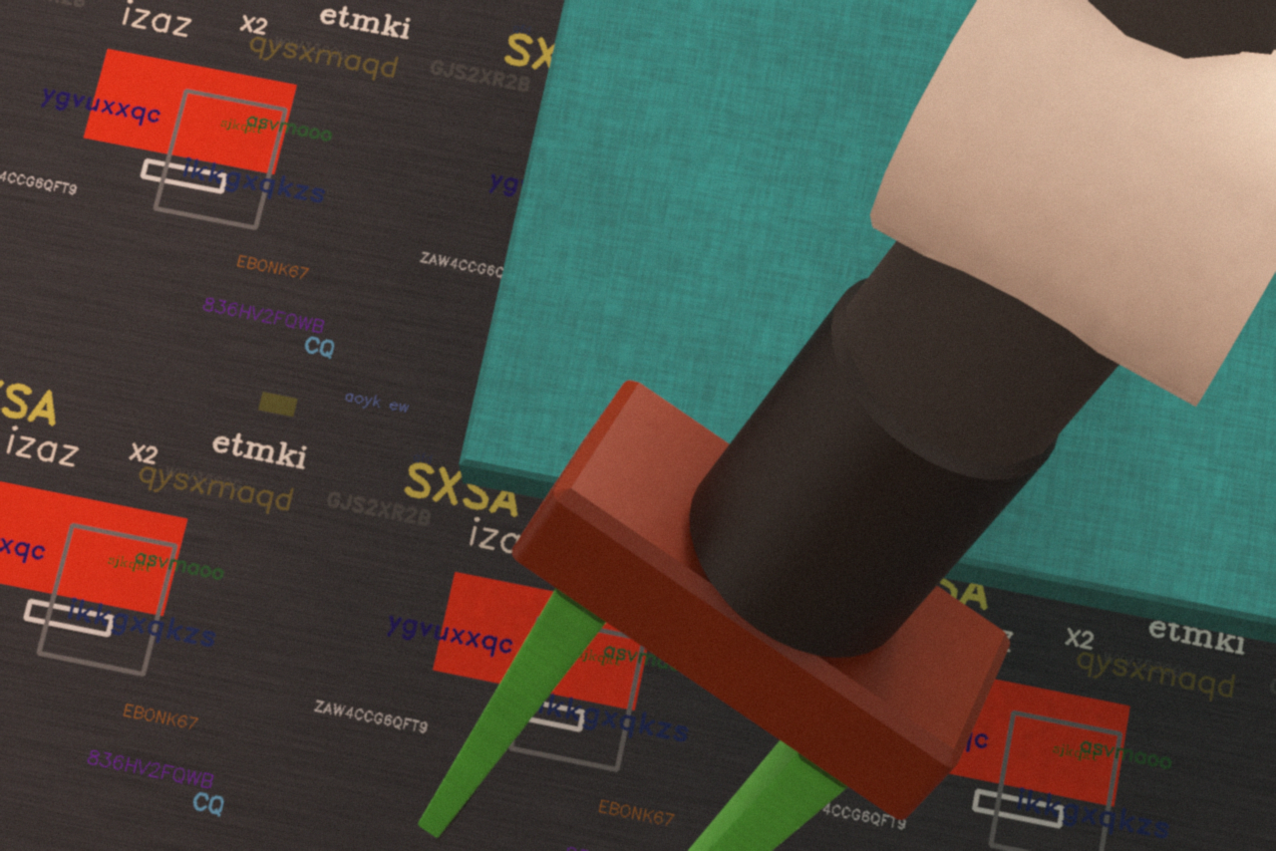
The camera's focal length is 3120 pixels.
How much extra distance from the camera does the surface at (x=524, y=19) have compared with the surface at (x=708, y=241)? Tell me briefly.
Estimated 0.98 m.

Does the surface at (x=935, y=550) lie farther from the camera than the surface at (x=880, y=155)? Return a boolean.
false

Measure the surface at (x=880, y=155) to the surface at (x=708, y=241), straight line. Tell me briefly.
Straight line: 0.07 m.

